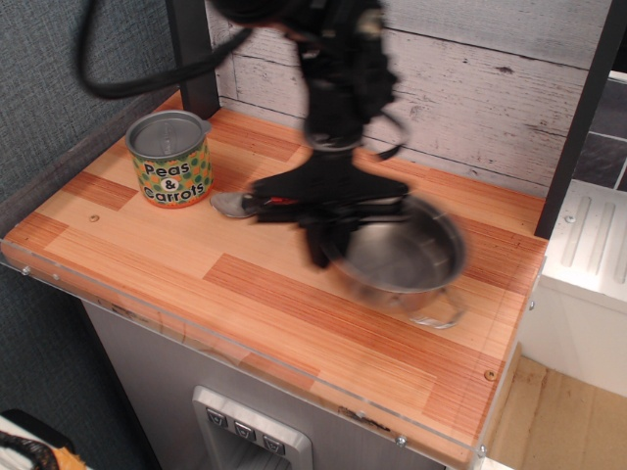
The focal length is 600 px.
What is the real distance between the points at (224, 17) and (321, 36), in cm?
4.9
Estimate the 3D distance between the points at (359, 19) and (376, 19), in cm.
1.7
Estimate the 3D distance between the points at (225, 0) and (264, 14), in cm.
1.5
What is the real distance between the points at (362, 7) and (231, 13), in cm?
7.6
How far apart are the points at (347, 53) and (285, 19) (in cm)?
4.8
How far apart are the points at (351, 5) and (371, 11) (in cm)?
2.0
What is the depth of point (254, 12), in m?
0.22
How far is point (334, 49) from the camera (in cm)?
27.3
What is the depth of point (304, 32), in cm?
25.5
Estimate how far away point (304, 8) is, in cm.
24.9
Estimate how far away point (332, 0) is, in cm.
25.7
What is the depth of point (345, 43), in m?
0.28
